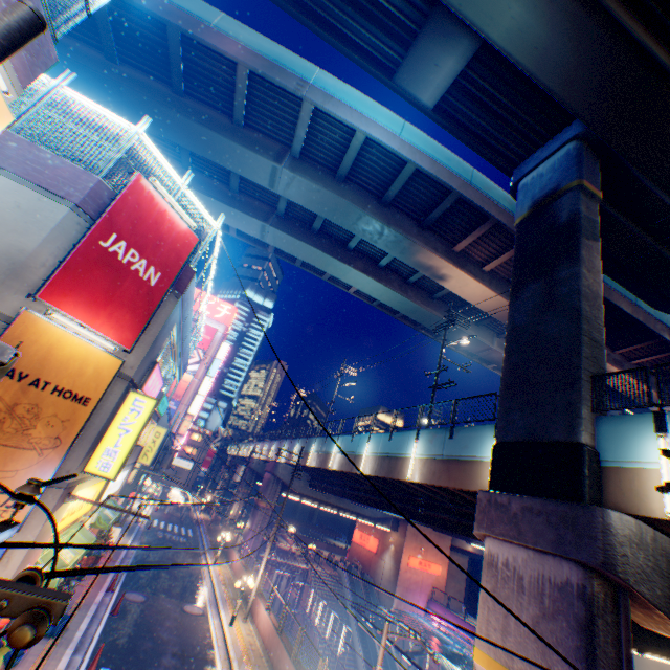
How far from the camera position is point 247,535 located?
111ft

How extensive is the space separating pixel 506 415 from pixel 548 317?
386cm

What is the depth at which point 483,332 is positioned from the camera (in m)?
29.7

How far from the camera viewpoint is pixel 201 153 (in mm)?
20297

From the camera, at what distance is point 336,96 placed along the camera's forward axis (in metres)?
17.8

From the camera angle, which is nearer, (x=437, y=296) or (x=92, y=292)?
(x=92, y=292)

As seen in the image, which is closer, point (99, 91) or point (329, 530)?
point (99, 91)

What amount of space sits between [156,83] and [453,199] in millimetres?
18023

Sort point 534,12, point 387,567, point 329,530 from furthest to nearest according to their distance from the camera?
point 329,530
point 387,567
point 534,12

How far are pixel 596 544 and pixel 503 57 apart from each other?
18.1 metres

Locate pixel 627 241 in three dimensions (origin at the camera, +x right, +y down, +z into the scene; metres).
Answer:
(14.94, -4.79, 17.11)

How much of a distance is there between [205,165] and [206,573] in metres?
29.9

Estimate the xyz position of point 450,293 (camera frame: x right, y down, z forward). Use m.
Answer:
(9.37, -3.35, 27.12)

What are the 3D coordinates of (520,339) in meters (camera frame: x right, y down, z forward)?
(7.15, 0.18, 12.89)

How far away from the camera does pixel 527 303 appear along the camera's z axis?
1344 centimetres

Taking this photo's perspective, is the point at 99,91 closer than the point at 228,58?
No

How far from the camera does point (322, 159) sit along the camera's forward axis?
65.9ft

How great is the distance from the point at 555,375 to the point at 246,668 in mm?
17620

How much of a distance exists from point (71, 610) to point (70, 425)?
40.1 feet

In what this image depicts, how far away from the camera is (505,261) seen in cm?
2277

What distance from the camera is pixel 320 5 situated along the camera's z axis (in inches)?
587

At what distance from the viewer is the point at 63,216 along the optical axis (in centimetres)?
806

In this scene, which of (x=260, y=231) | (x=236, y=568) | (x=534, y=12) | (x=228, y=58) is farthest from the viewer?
(x=236, y=568)
